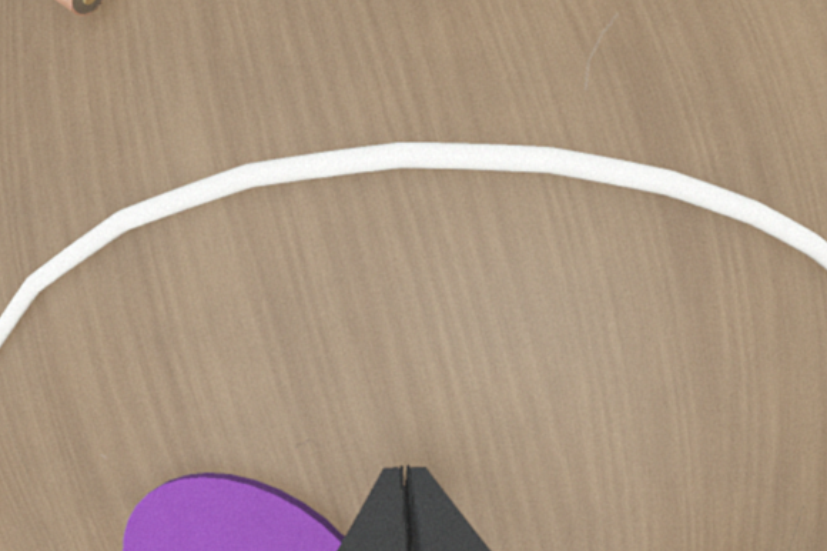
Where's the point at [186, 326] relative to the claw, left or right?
left
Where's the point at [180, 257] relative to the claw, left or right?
left
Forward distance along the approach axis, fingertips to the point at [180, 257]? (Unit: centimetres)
3.3 centimetres
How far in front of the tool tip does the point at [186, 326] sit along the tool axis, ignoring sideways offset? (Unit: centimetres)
2.6 centimetres
